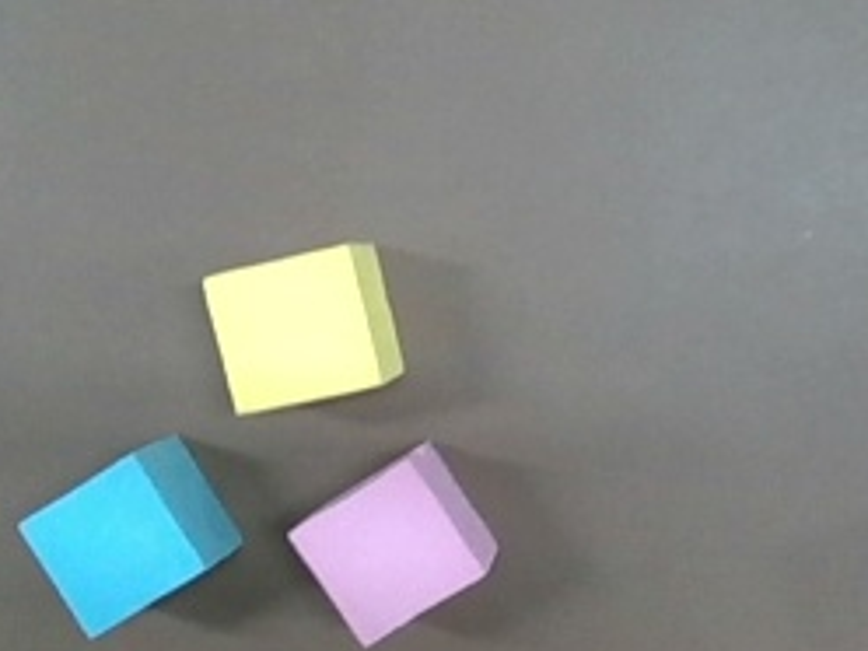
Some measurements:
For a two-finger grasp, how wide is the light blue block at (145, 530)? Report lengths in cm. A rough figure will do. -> Best guess: 8 cm.
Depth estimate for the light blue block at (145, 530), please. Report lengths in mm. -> Approximately 567 mm.
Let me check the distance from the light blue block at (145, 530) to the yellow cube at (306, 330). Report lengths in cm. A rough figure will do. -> approx 11 cm
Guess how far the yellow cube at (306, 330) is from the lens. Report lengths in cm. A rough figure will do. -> Close to 55 cm.
